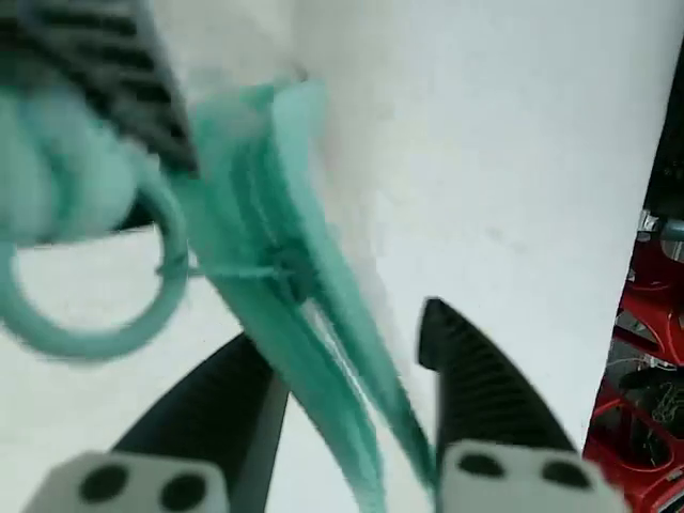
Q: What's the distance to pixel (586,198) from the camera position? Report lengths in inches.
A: 15.3 inches
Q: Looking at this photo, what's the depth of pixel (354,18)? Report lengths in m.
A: 0.264 meters
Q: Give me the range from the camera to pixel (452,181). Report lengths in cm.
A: 33.3 centimeters
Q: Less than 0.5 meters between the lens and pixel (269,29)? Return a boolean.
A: true
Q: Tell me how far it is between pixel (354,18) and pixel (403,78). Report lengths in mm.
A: 45 millimeters
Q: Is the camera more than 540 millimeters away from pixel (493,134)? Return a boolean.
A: false
